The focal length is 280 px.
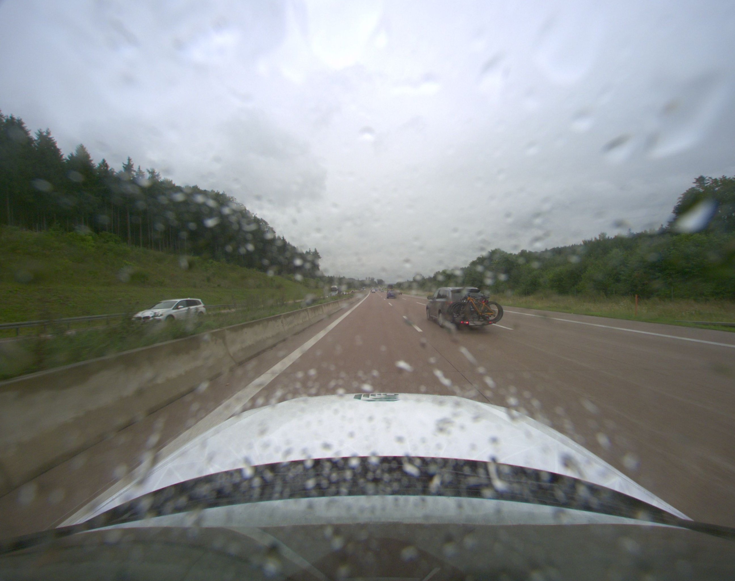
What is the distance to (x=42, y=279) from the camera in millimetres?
27316

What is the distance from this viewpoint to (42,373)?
2653 millimetres

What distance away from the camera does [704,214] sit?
53.7 m

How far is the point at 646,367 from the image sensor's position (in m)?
5.18

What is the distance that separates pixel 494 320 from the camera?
8.49 meters

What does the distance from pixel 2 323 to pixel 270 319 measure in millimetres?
25297

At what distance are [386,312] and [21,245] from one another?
42213 mm

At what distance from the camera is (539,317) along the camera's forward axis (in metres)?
14.6

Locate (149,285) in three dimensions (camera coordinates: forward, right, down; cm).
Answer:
(3951, -3202, -46)

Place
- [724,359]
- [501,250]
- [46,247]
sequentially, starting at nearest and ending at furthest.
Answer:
[724,359] < [46,247] < [501,250]

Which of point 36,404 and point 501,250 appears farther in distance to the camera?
point 501,250

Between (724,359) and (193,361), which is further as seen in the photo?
(724,359)

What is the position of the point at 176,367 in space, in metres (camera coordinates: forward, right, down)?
(4.27, -3.04, 1.20)

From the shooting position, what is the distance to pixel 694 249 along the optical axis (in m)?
22.3

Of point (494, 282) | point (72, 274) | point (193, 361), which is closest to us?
point (193, 361)

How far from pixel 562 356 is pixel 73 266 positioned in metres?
50.2

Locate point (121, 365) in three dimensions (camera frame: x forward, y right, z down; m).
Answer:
(3.37, -3.08, 0.92)

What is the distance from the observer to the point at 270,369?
540 cm

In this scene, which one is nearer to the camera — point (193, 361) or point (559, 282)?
point (193, 361)

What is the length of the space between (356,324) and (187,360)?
27.9 ft

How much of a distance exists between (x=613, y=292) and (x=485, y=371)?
113 ft

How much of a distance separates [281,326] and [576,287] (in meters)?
39.9

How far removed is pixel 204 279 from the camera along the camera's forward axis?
55.5 metres
